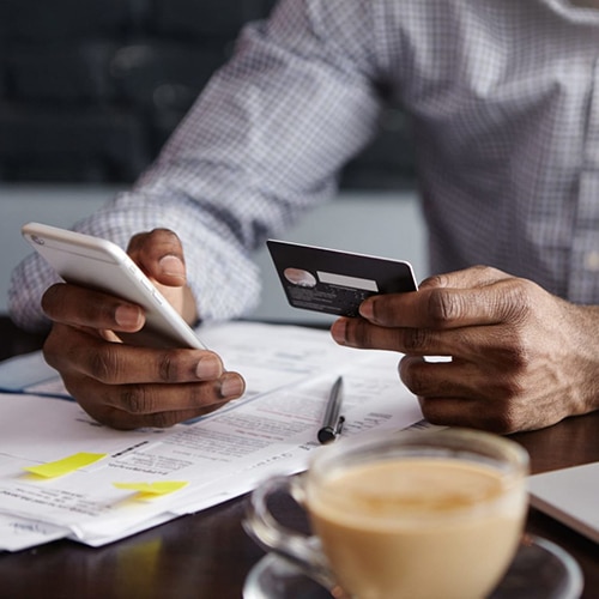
In the real scene, the white smartphone near (113,280) and the credit card near (336,277) are separated by 132 millimeters, point to point.
As the crow flies, the yellow sticky note near (65,465) to the point at (91,472) is 20 millimeters.
The yellow sticky note near (65,465) is at a depth of 941 millimeters.
The camera depth at the white smartphone is 986 millimeters.
The real-world distance between the ballpoint pen near (332,415) and the point at (562,514) is approximately 203 millimeters.
